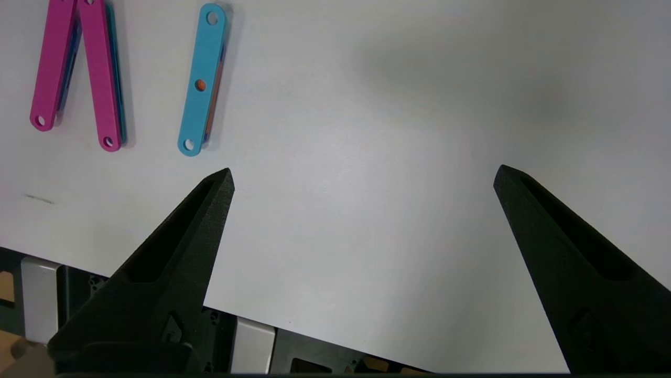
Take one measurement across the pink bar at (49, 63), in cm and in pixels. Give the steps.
Actual size ≈ 2.3 cm
Edge pixels: (39, 62), (65, 66)
Size in pixels = √((65 − 39)² + (66 − 62)²) = 26 px
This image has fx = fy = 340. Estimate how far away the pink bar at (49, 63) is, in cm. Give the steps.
Depth = focal length × actual size / size in pixels = 340 × 2.3 / 26 = 30.1 cm
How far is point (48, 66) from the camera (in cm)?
28.3
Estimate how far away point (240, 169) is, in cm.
29.9
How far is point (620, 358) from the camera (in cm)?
7.1
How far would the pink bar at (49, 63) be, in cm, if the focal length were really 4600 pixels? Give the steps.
Depth = focal length × actual size / size in pixels = 4600 × 2.3 / 26 = 406.9 cm
